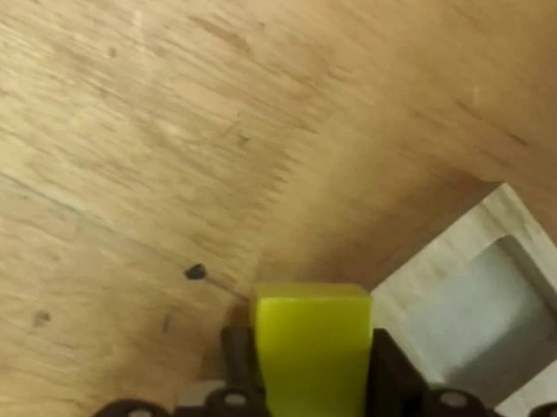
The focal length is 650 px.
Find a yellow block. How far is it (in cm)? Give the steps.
Pixel: (312, 315)
Opposite edges: (257, 354), (369, 354)
Size in pixels = 369 - 257 = 112 px
True size: about 2.7 cm
Depth = focal length * true size / size in pixels = 650 * 2.7 / 112 = 15.7 cm
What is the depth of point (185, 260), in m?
0.189
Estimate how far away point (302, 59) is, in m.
0.181
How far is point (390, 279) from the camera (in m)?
0.179
